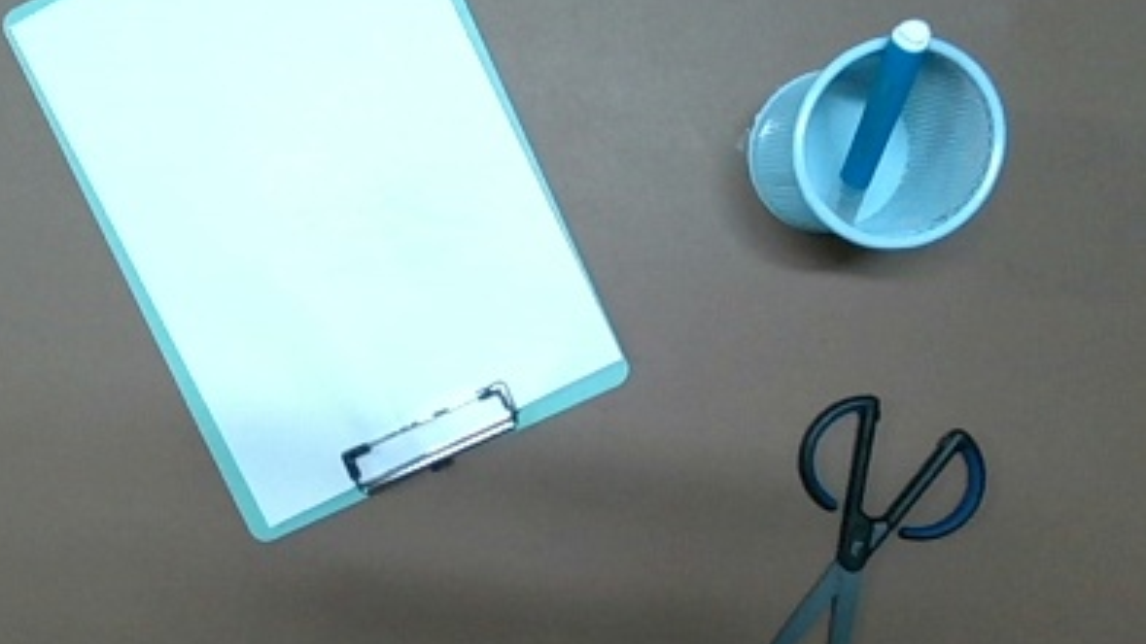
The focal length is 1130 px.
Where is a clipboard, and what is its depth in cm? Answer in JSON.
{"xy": [272, 94], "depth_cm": 58.3}
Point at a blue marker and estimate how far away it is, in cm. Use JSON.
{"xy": [902, 53], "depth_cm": 45.9}
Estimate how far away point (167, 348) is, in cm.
60.4
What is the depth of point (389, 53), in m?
0.577
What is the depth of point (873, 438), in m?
0.590
